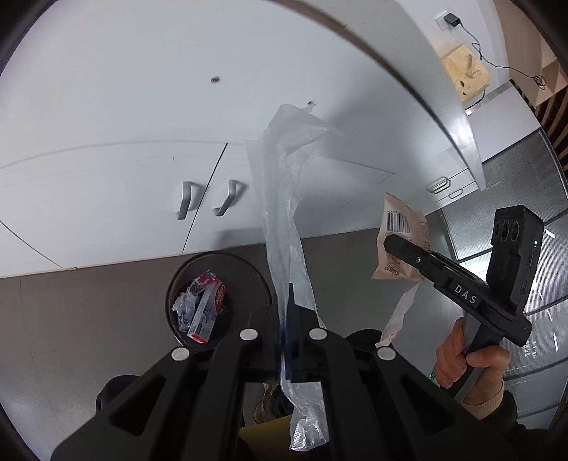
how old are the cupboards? can't tell from the photo
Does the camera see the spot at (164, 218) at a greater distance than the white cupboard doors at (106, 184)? yes
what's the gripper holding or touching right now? it looks like it's got a long strip of crumpled clear plastic between its jaws.
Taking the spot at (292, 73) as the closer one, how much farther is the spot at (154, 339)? 42 cm
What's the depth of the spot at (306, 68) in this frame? 13 cm
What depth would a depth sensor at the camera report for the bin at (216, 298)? 61 cm
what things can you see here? white cupboards, a bin with rubbish, clear plastic, a wrapper with a barcode, a hand, a black gripper, a cable
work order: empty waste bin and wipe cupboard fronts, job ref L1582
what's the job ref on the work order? L1582
